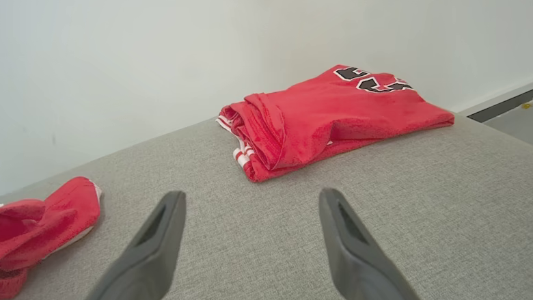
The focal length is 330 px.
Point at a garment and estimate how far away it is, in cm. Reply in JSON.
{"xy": [350, 108], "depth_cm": 31.6}
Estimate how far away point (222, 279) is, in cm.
22.4
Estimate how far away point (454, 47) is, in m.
0.76
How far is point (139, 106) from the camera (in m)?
0.62
